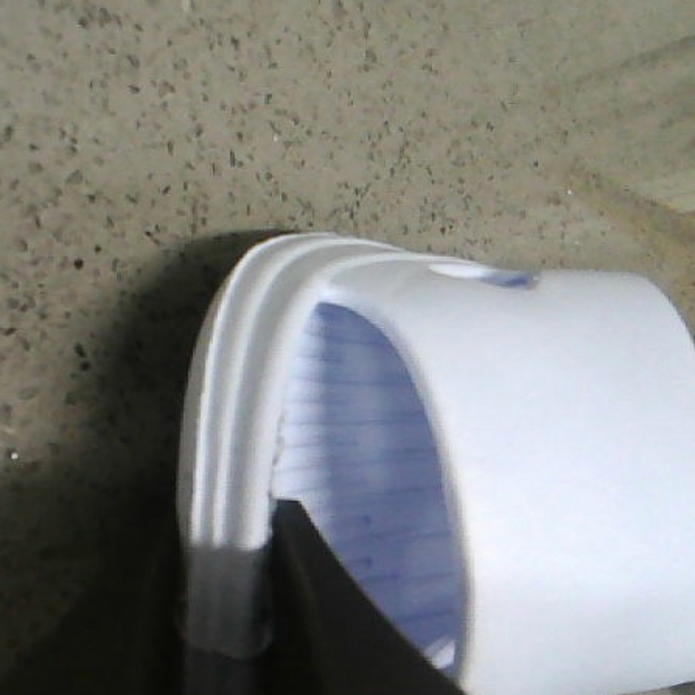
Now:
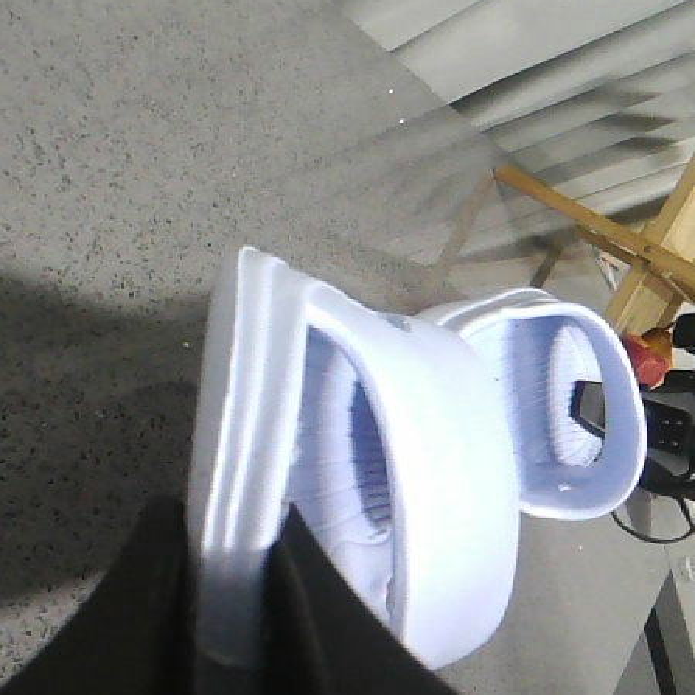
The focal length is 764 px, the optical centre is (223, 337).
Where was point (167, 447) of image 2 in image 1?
hidden
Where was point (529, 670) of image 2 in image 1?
out of view
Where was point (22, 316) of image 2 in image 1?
hidden
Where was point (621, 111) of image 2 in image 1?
out of view
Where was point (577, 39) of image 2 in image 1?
out of view
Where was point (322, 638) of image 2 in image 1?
on the gripper
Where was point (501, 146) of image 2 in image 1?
out of view
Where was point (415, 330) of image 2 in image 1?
moved
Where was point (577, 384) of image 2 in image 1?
out of view
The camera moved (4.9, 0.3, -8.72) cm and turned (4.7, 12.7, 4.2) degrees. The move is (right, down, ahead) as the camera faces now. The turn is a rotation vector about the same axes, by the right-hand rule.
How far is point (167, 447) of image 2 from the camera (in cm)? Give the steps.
In image 1: hidden, so can't triangulate
Depth: about 31.0 cm
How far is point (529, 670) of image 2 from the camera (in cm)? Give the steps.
In image 1: out of view, so can't triangulate
Depth: about 60.0 cm
